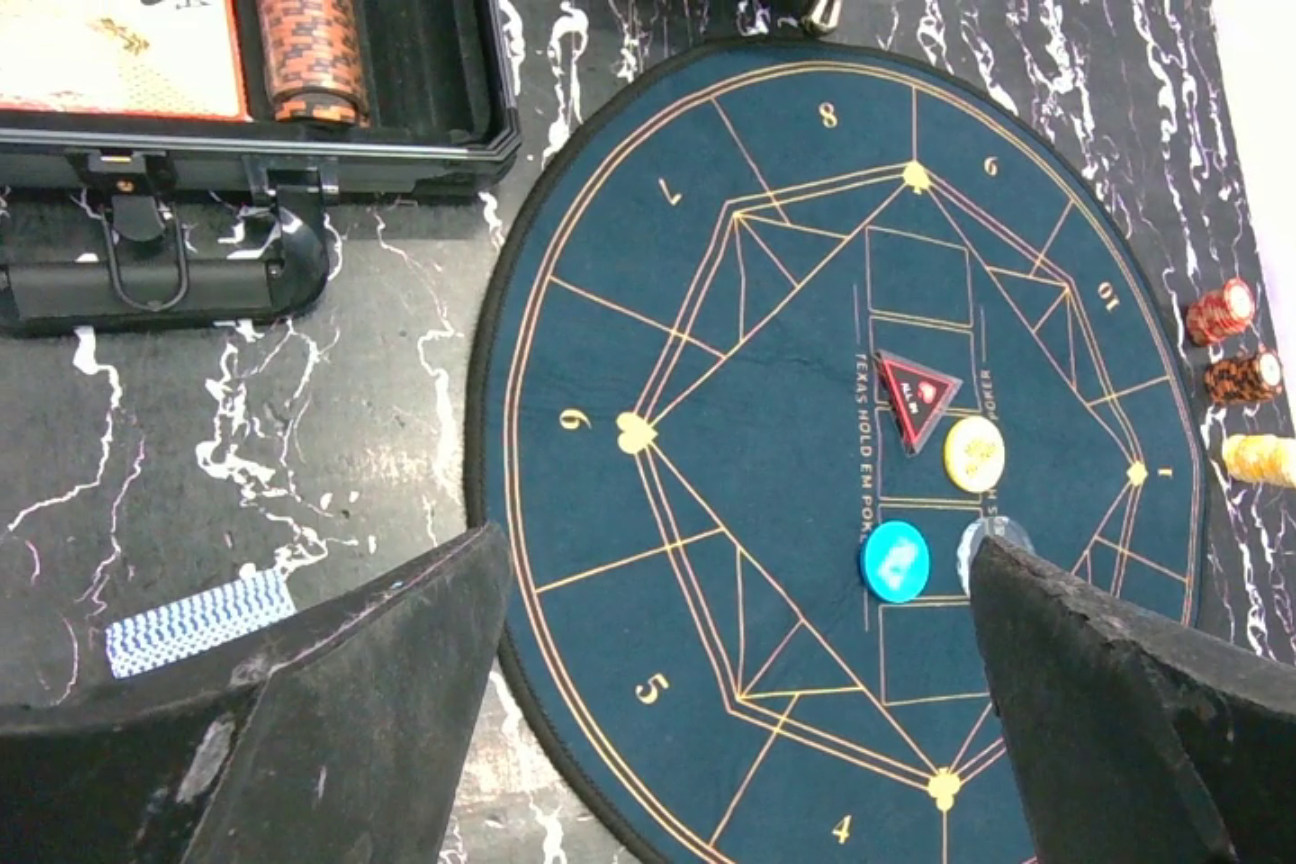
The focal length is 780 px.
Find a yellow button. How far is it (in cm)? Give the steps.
Location: (974, 441)
Endpoints: (974, 416), (974, 492)
Apparent size = 492 − 416 = 76 px
Real size ≈ 5.1 cm
Distance = focal length × real size / apparent size = 780 × 5.1 / 76 = 52.3 cm
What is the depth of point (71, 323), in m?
0.32
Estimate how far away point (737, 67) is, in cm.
49.2
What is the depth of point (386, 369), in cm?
37.7
